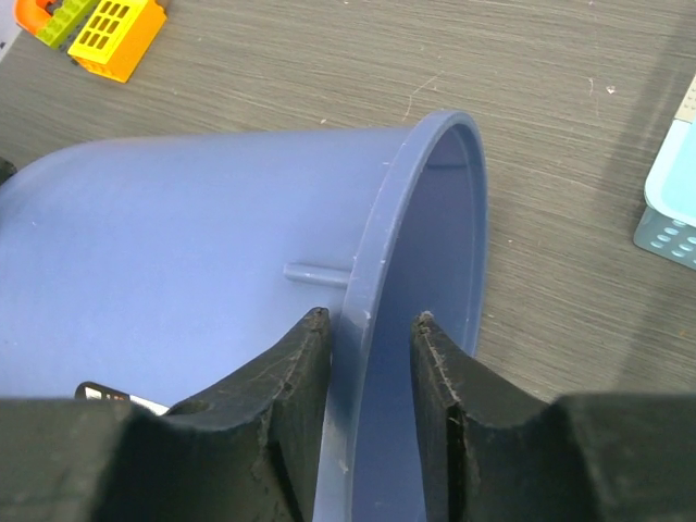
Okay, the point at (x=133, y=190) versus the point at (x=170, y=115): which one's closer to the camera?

It's the point at (x=133, y=190).

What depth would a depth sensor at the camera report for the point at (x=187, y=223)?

7.6 inches, roughly.

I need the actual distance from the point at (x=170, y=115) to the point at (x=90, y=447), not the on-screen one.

Estimated: 21.5 inches.

